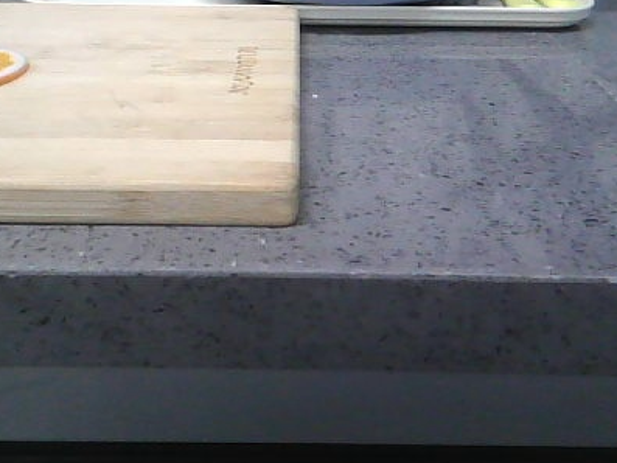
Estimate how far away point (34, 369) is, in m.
0.284
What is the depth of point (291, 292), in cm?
24.5
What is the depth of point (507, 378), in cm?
28.2
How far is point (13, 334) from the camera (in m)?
0.253
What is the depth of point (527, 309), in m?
0.246
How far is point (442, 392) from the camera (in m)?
0.285
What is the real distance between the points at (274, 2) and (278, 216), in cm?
24.6
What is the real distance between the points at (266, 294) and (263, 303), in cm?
0.4
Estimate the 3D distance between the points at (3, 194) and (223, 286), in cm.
8.3
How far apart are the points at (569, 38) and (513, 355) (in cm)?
28.9
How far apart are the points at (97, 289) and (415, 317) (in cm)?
10.3
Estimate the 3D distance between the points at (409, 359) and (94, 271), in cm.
10.7
